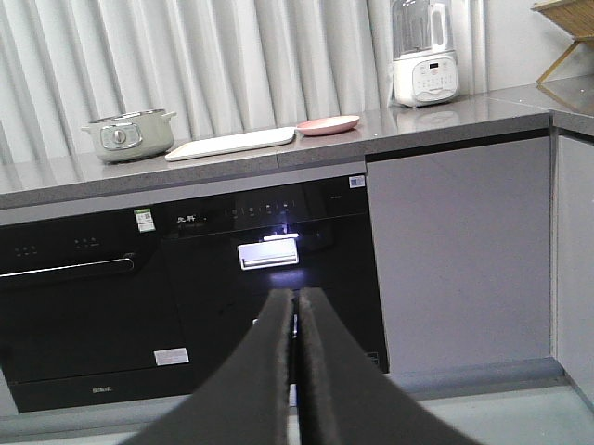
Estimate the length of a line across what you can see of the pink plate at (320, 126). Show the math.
True size ≈ 17.4 cm
Edge pixels: (298, 130), (357, 121)
Size in the image = √((357 − 298)² + (130 − 121)²) = 60 px
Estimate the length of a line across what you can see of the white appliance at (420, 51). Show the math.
True size ≈ 22.2 cm
Edge pixels: (394, 53), (454, 50)
Size in the image = √((454 − 394)² + (53 − 50)²) = 60 px
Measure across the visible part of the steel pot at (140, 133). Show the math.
True size ≈ 23.1 cm
Edge pixels: (94, 143), (169, 128)
Size in the image = √((169 − 94)² + (143 − 128)²) = 76 px
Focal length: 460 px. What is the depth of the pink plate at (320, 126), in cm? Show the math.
Depth = focal length × true size ÷ size in the image = 460 × 17.4 ÷ 60 = 133.4 cm
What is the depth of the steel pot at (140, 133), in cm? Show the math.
Depth = focal length × true size ÷ size in the image = 460 × 23.1 ÷ 76 = 139.8 cm
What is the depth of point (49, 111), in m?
1.862
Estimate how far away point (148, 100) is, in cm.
184.2
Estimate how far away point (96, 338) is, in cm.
139.8
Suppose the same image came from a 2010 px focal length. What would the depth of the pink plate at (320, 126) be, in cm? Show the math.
Depth = focal length × true size ÷ size in the image = 2010 × 17.4 ÷ 60 = 582.9 cm
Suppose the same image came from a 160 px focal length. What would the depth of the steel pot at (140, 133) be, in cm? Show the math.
Depth = focal length × true size ÷ size in the image = 160 × 23.1 ÷ 76 = 48.6 cm
